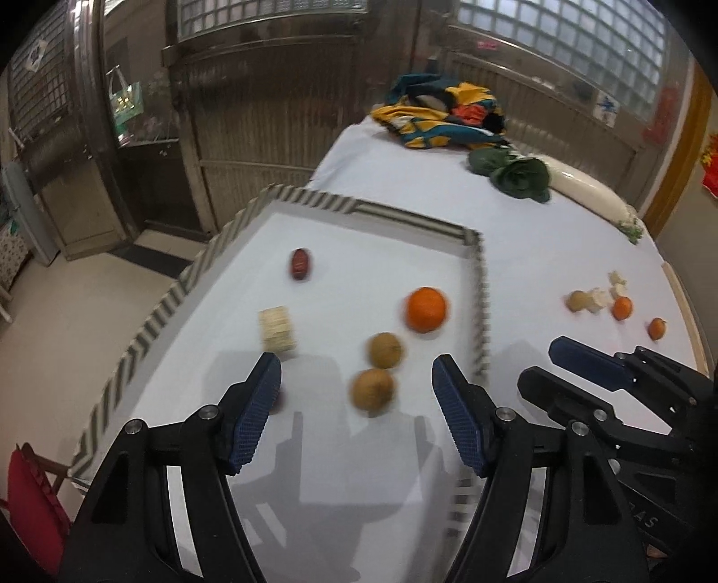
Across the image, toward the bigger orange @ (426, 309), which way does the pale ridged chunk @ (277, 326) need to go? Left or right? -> right
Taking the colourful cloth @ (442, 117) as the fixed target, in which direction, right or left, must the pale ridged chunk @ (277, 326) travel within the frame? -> right
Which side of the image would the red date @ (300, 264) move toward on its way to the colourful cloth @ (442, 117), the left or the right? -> right
